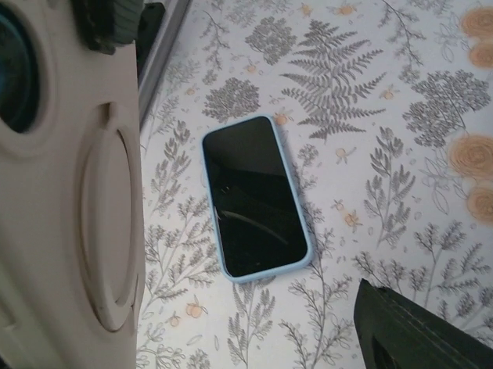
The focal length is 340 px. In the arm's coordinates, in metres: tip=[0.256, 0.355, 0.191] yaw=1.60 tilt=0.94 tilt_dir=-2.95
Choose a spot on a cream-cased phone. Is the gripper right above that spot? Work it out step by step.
Cream-cased phone: at (20, 222)
Where the gripper would land: (294, 344)
Gap right in the image ≈ -0.018 m
Gap up in the image ≈ 0.005 m
Image right, in the arm's axes = (cos(yaw), sin(yaw)) = (cos(1.60), sin(1.60)) = (-0.029, 1.000)
Image up, in the arm's axes = (-sin(yaw), cos(yaw)) = (-1.000, -0.029)
Move = gap right * image right + gap up * image up = -0.018 * (-0.029, 1.000) + 0.005 * (-1.000, -0.029) = (-0.004, -0.018) m
Target = tip + move = (0.256, 0.355) + (-0.004, -0.018) = (0.252, 0.337) m
Distance to move = sqrt((-0.004)^2 + (-0.018)^2) = 0.018 m
Lined up (within 0.02 m)? 0.018 < 0.02, so yes
